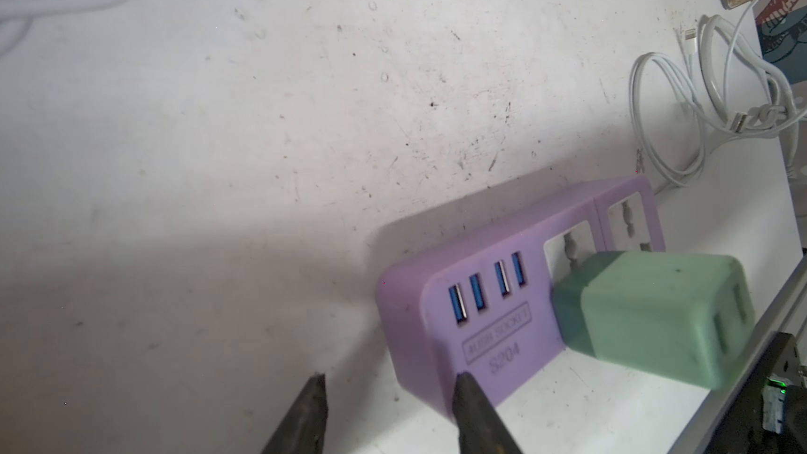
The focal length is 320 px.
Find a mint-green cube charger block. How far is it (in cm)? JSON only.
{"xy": [654, 312], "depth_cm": 9.5}
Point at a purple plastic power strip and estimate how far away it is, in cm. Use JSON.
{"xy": [503, 341], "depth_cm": 11.0}
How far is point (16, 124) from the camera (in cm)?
8.0
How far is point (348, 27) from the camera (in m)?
0.127
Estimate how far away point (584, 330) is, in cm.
11.5
